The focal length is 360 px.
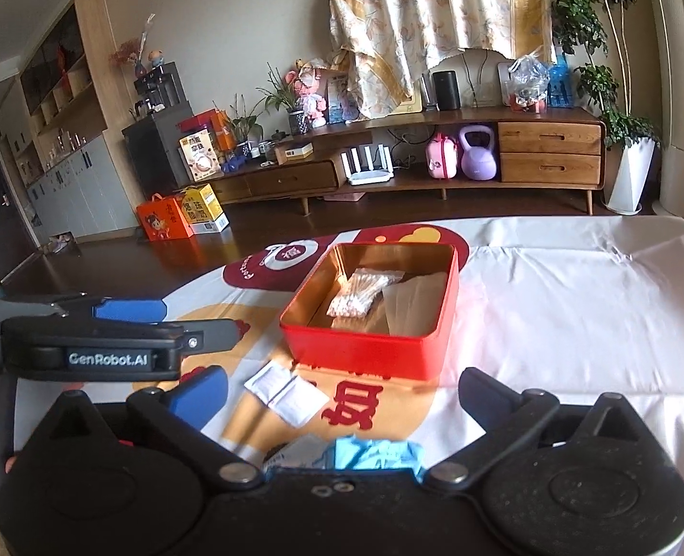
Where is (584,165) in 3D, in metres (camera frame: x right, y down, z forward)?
(1.094, -0.515, 1.283)

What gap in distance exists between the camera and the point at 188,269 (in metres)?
1.909

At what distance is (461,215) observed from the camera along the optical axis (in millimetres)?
1650

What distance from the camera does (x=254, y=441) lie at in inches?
13.17

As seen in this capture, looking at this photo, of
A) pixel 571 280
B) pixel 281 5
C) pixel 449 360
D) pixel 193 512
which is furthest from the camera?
pixel 281 5

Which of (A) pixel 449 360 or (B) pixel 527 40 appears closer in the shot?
(A) pixel 449 360

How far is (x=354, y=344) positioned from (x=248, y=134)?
2203 mm

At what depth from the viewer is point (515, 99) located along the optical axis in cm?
137.3

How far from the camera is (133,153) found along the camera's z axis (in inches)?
87.03

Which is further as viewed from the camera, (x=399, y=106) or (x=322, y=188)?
(x=322, y=188)

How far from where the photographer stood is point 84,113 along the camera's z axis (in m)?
2.430

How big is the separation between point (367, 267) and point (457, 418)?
0.275 metres

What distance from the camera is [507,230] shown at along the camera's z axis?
56.2cm

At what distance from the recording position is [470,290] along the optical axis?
1.500ft

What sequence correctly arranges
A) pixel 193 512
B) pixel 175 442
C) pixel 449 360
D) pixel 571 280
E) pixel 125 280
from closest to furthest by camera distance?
pixel 193 512, pixel 175 442, pixel 449 360, pixel 571 280, pixel 125 280

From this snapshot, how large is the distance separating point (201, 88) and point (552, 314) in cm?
253.7

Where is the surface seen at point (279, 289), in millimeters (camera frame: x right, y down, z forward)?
(-100, 19, 570)

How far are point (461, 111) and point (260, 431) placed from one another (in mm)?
1733

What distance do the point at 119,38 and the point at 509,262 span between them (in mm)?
3236

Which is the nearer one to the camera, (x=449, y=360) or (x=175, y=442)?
(x=175, y=442)

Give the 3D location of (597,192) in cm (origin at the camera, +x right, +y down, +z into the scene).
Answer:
(135.0, -46.3, 150.1)

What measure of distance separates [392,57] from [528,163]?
0.843 meters

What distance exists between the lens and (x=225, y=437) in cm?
34.7
